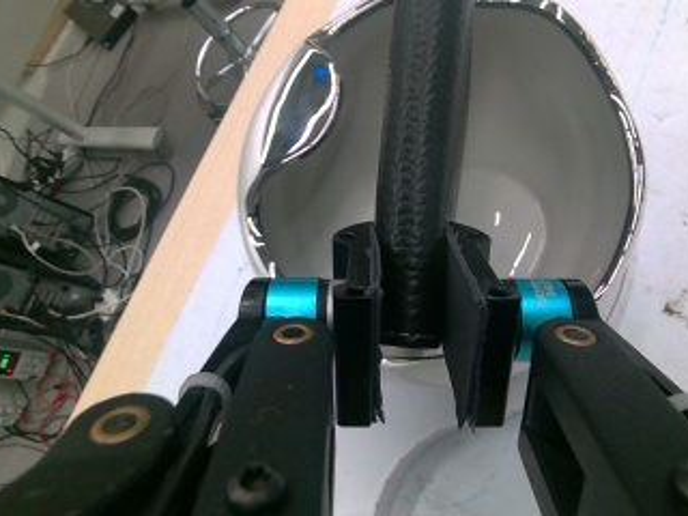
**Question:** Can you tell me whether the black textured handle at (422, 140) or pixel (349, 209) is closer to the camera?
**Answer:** the black textured handle at (422, 140)

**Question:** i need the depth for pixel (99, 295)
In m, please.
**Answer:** 1.332 m

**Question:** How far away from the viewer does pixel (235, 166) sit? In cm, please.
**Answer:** 33.6 cm

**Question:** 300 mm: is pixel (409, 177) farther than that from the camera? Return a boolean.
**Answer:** false

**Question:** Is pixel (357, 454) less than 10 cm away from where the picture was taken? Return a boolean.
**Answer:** false

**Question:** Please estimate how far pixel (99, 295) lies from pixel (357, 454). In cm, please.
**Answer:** 132.0 cm

